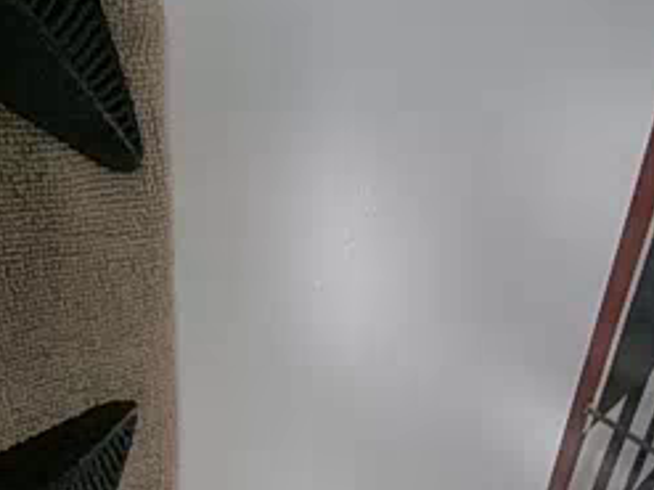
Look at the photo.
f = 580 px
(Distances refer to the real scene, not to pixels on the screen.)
How much is the distance from the spot at (581, 104) to the spot at (501, 403)? No need to be exact. Don't use digits.

Eight inches.

Calculate the distance from the spot at (578, 284) to the spot at (17, 382). No need to be exact. Don't use digits.

Thirteen inches.

Which is closer: the spot at (581, 104), the spot at (578, 284)?

The spot at (581, 104).

what is distance of the spot at (544, 56) to the camera
No need to be exact. Don't use digits.

Ten inches.

How far away does the spot at (17, 382) sit from the point where this was shot? No need to be exact. Don't use digits.

Six inches.

Checking: how far is the spot at (104, 237) from my camera right now? No need to be exact. Don't use digits.

Six inches.

Work out how far the spot at (652, 80) is from the camera's viewpoint. No need to be exact. Don't use digits.

Thirteen inches.

From where this photo was taken, how far away is the spot at (501, 403)? No need to be exact. Don't use digits.

Fifteen inches.

